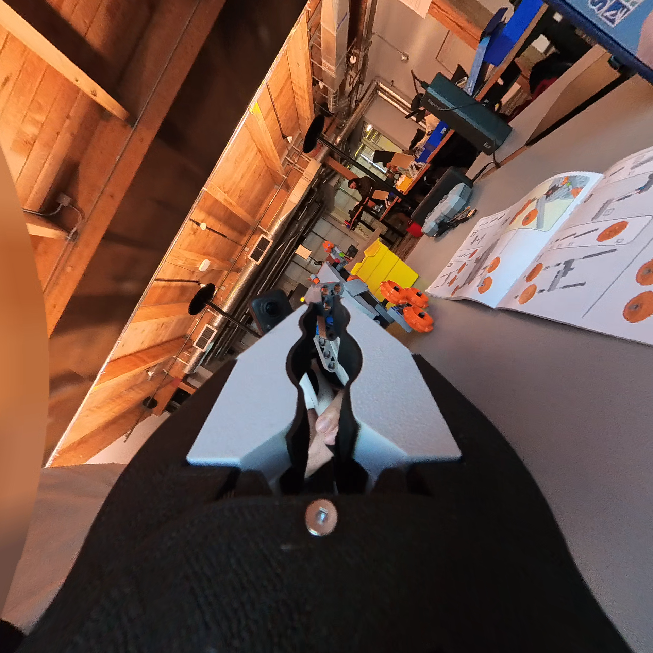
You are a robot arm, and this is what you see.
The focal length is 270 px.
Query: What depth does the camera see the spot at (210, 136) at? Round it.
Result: 105 inches
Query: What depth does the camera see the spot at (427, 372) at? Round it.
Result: 3 inches
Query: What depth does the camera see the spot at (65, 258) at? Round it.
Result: 108 inches
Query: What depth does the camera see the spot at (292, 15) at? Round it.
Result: 98 inches
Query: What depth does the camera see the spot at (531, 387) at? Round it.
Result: 6 inches
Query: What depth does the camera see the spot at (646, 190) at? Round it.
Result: 6 inches
